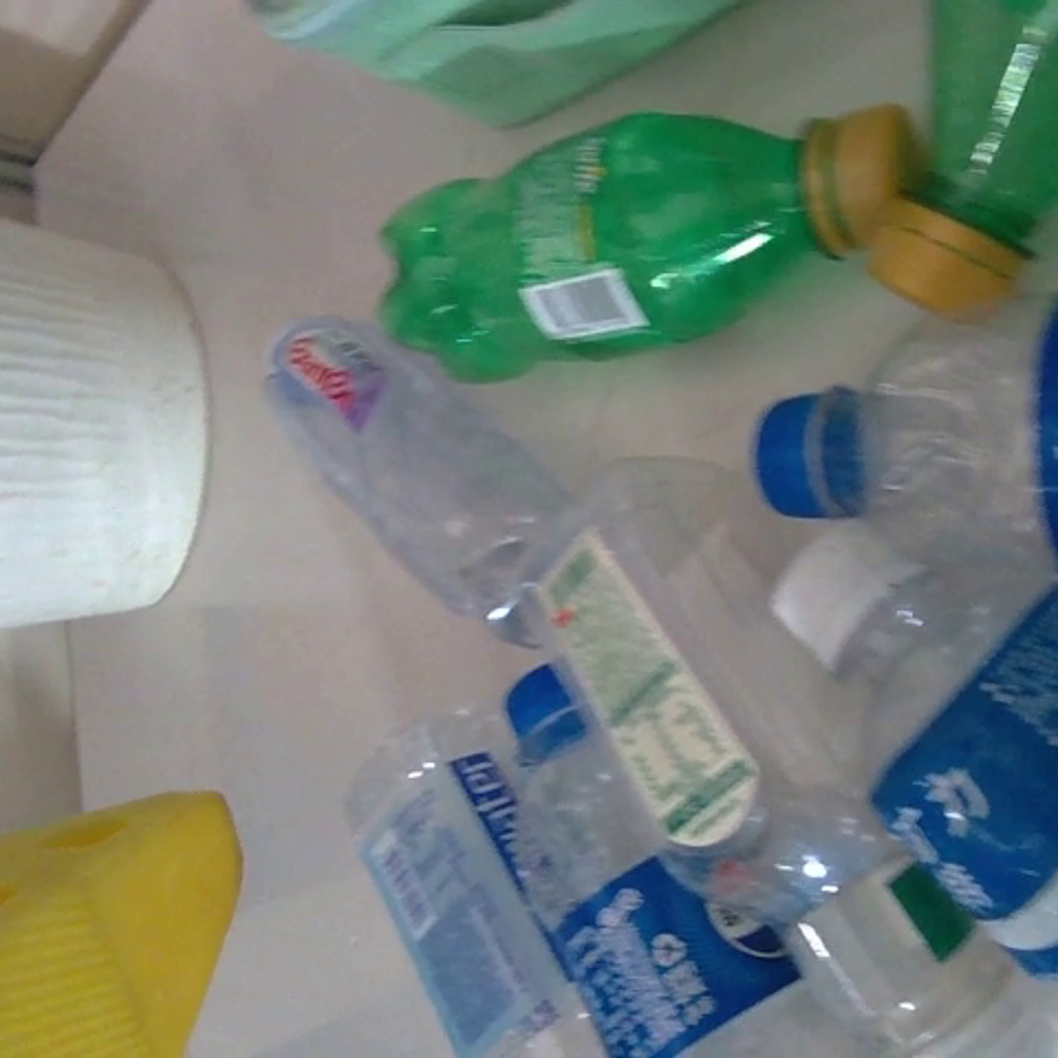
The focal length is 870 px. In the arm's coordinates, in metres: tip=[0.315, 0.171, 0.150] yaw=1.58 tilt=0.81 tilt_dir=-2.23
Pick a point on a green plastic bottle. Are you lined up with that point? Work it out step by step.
Green plastic bottle: pixel (635, 232)
Going straight down, the gripper lands at: (935, 721)
Gap right in the picture ≈ -0.077 m
Gap up in the picture ≈ 0.104 m
Picture right, in the arm's axes = (cos(yaw), sin(yaw)) = (cos(1.58), sin(1.58)) = (-0.009, 1.000)
Picture up, in the arm's axes = (-sin(yaw), cos(yaw)) = (-1.000, -0.009)
Move = gap right × picture right + gap up × picture up = -0.077 × (-0.009, 1.000) + 0.104 × (-1.000, -0.009) = (-0.103, -0.078) m
New position = tip + move = (0.315, 0.171) + (-0.103, -0.078) = (0.212, 0.093) m
Length of the move = √((-0.103)² + (-0.078)²) = 0.129 m
Lined up (within 0.02 m)? 0.129 ≥ 0.02, so no
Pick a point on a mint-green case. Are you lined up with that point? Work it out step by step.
Mint-green case: pixel (503, 60)
Going straight down, the gripper lands at: (935, 721)
Gap right in the picture ≈ -0.142 m
Gap up in the picture ≈ 0.173 m
Picture right, in the arm's axes = (cos(yaw), sin(yaw)) = (cos(1.58), sin(1.58)) = (-0.009, 1.000)
Picture up, in the arm's axes = (-sin(yaw), cos(yaw)) = (-1.000, -0.009)
Move = gap right × picture right + gap up × picture up = -0.142 × (-0.009, 1.000) + 0.173 × (-1.000, -0.009) = (-0.172, -0.144) m
New position = tip + move = (0.315, 0.171) + (-0.172, -0.144) = (0.143, 0.027) m
Length of the move = √((-0.172)² + (-0.144)²) = 0.224 m
Lined up (within 0.02 m)? 0.224 ≥ 0.02, so no
